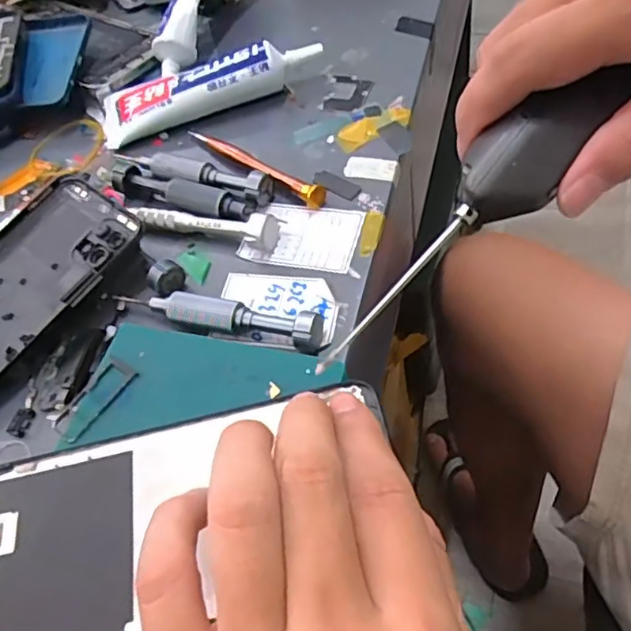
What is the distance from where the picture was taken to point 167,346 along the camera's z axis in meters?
0.269

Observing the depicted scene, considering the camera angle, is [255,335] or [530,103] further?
[255,335]

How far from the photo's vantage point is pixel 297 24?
1.391 ft

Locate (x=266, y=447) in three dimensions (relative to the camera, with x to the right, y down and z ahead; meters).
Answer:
(-0.015, 0.039, 0.179)

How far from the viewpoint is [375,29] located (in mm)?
405

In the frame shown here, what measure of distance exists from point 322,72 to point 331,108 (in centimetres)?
3.7

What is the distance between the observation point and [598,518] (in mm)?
447

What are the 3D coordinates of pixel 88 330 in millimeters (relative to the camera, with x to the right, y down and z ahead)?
(-110, 7, 297)

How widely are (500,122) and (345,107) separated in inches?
5.99

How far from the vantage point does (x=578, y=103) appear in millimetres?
223

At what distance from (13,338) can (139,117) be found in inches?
6.15

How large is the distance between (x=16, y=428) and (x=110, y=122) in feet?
0.670

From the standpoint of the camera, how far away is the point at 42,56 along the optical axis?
40.8 centimetres

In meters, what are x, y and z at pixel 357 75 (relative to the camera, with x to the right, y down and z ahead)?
(0.026, -0.148, 0.377)

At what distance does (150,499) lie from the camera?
0.223m

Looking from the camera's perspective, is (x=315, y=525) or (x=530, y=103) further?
(x=530, y=103)

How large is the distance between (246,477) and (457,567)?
792 mm

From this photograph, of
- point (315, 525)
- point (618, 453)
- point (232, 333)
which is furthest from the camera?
point (618, 453)

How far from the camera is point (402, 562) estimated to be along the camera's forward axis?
6.54 inches

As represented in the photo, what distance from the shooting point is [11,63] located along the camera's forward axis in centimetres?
39.6

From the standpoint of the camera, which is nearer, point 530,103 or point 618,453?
point 530,103

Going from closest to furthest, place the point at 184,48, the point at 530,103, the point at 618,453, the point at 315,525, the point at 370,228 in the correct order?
the point at 315,525, the point at 530,103, the point at 370,228, the point at 184,48, the point at 618,453

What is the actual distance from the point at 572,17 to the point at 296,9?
0.915ft
